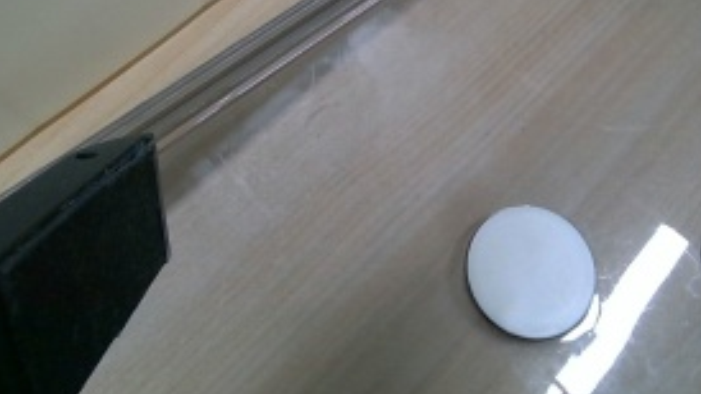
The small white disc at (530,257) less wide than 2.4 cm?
No.
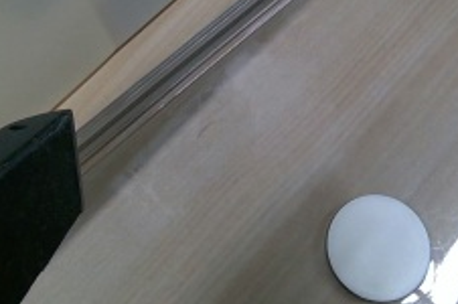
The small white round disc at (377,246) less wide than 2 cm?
No.
